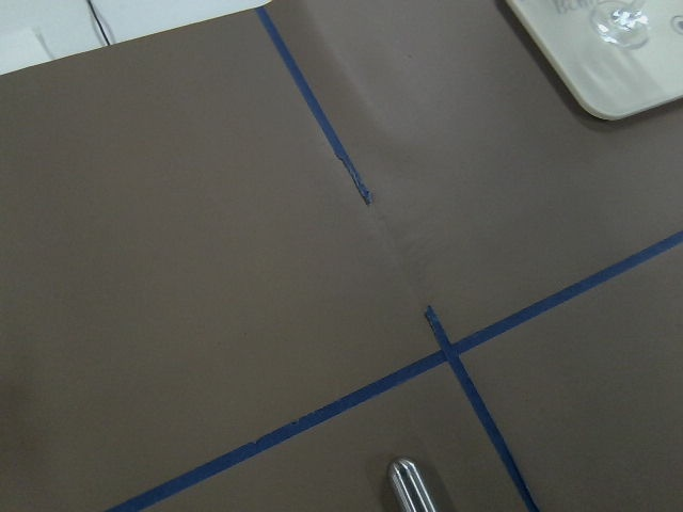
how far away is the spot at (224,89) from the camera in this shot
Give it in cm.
About 46.8 cm.

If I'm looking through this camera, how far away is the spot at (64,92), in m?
The camera is 0.447 m from the spot at (64,92).

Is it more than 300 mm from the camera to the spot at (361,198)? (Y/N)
Y

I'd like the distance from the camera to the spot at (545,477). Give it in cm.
37.4 cm from the camera.

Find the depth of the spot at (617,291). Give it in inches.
It's roughly 17.2 in from the lens.

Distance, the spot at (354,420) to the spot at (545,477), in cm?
About 15.1 cm apart.

